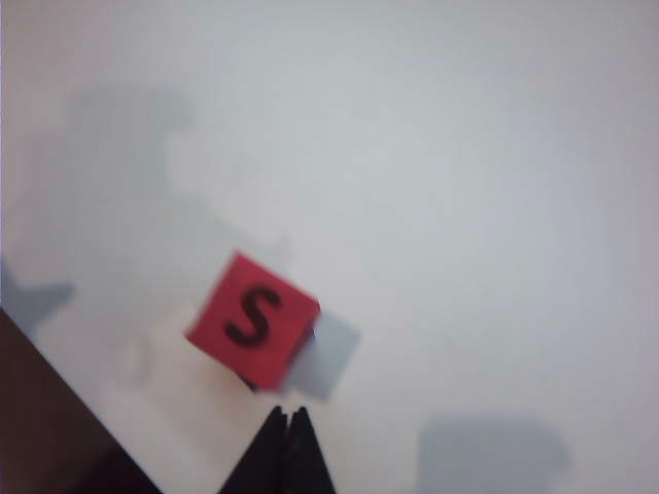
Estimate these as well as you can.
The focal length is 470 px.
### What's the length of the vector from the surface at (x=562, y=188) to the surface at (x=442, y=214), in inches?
3.7 in

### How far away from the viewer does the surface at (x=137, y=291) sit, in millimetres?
334 mm

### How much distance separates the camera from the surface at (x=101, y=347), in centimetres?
32.5 cm

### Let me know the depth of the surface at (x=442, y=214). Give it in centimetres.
34.9 cm

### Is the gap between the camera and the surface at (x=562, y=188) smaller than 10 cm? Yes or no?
no

